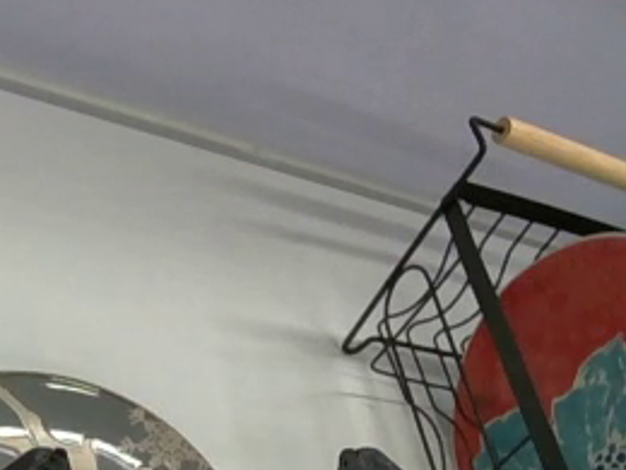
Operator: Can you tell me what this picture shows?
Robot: A black wire rack with a wooden handle stands against a pale wall, holding a round red and teal item, with part of a dark, patterned round object at the lower left.
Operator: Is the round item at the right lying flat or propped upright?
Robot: propped upright
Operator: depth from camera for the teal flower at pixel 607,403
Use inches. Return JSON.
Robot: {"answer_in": 22.5}
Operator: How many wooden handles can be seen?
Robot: just one
